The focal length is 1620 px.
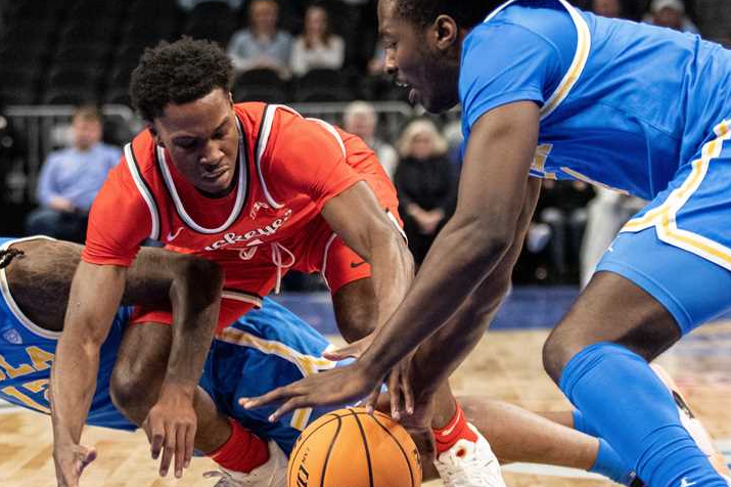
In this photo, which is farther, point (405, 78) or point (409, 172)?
point (409, 172)

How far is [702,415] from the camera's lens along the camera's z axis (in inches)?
243

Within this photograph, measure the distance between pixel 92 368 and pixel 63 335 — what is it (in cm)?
11

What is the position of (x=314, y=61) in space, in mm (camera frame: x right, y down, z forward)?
(-414, -1468, 13116)

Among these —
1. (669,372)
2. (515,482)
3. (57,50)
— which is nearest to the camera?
(515,482)

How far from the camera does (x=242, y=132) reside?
414 cm

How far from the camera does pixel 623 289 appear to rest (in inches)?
122

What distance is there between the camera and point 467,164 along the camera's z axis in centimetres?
305

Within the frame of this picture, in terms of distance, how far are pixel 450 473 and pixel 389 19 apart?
4.44 ft

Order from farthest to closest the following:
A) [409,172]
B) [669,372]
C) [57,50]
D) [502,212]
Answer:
[57,50] → [409,172] → [669,372] → [502,212]

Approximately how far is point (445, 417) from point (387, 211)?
600 millimetres

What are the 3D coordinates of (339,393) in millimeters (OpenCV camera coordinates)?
(-48, 283, 3067)

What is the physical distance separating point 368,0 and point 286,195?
10.2 meters

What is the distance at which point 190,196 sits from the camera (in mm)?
4119

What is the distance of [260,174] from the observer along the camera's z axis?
13.6ft

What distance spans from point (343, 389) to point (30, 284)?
1.37 m

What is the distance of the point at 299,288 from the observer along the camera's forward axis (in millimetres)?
12273

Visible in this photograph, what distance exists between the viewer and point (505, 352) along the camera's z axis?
838 centimetres

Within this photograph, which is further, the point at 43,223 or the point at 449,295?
the point at 43,223

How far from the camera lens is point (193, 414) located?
3912 millimetres

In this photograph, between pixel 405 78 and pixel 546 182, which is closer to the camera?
pixel 405 78

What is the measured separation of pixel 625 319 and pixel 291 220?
1.49 m

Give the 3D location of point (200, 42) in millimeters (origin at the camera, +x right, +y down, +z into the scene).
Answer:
(-423, -516, 4158)
